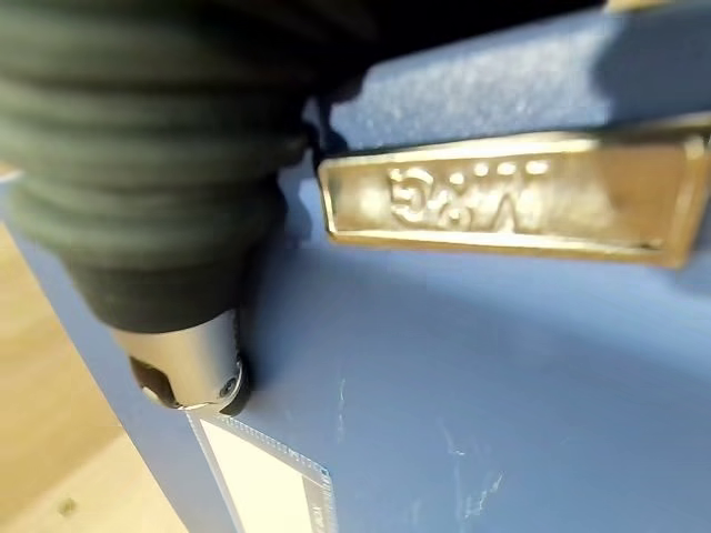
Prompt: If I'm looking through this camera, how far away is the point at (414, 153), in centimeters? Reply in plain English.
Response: The distance from the camera to the point at (414, 153) is 6.4 cm.

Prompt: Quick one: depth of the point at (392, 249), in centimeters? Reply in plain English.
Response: The range from the camera to the point at (392, 249) is 7.6 cm.

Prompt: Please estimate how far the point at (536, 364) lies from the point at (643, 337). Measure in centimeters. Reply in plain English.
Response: Measured point to point, the point at (536, 364) and the point at (643, 337) are 1.8 cm apart.

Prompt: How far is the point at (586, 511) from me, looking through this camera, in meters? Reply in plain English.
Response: The camera sees the point at (586, 511) at a depth of 0.081 m.

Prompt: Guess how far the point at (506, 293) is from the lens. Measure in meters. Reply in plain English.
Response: From the viewpoint of this photo, the point at (506, 293) is 0.068 m away.

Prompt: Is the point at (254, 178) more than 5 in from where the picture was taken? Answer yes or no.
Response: No.

